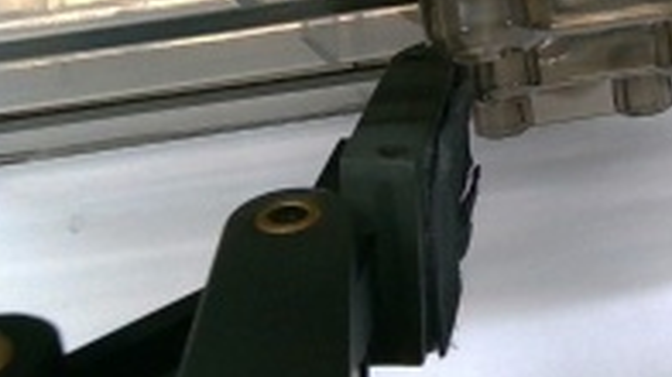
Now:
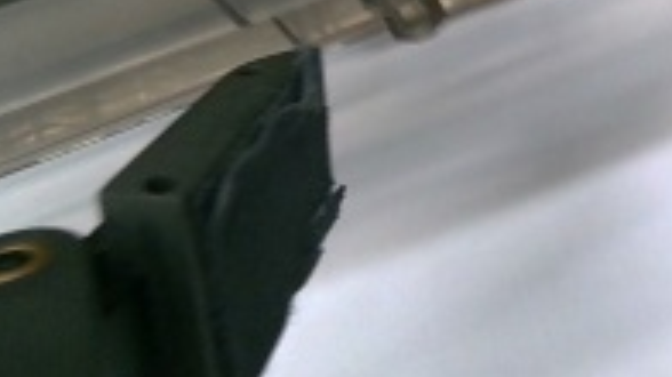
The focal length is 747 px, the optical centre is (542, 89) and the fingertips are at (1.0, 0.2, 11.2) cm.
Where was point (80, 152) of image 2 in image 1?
[129, 150]
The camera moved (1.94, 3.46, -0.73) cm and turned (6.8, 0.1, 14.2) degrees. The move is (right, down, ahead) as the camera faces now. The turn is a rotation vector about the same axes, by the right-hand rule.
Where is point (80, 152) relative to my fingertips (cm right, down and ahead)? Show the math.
Same point in image 1: (129, 150)
Lens distortion: small
Without the rotation = (129, 150) rotated by (-6.8, -0.1, -14.2) degrees = (156, 343)
Disparity in y = 343 − 152 = 191 px
Pixels from centre = 343 − 89 = 254 px
Depth = (focal length × move down − pixels from centre × move ahead) / disparity = (747 × 3.46 − 254 × (-0.73)) / 191 = (2584.62 − (-185.42)) / 191 = 2770.04 / 191 = 14.5 cm
Right of the camera = (x − centre x) × depth / focal length = (80 − 542) × 14.5 / 747 = -9.0 cm
Down from the camera = (y − centre y) × depth / focal length = (152 − 89) × 14.5 / 747 = 1.2 cm
Offset = (right, down, depth) − fingertips = (-9.0, 1.2, 14.5) − (1.0, 0.2, 11.2) = (-10.0, 1.0, 3.3) cm
Would closing now pinch that exact spot? no
